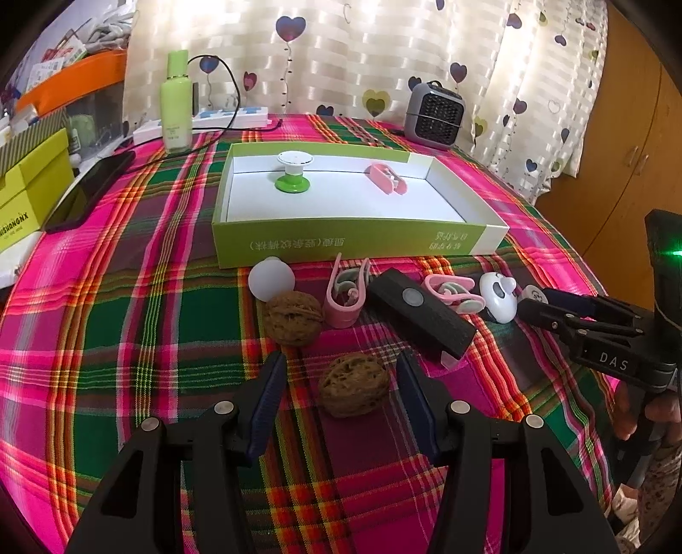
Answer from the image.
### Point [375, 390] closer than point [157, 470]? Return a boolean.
False

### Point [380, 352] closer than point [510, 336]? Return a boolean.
True

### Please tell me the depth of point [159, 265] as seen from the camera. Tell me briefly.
Somewhere near 14.9 centimeters.

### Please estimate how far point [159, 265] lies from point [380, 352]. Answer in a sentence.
It comes to 15.6 centimeters.

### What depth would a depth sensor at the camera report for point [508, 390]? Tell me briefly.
Depth: 13.2 centimeters.

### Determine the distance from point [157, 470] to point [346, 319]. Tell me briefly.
Around 11.3 centimeters.

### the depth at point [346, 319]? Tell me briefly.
13.9 centimeters or so.

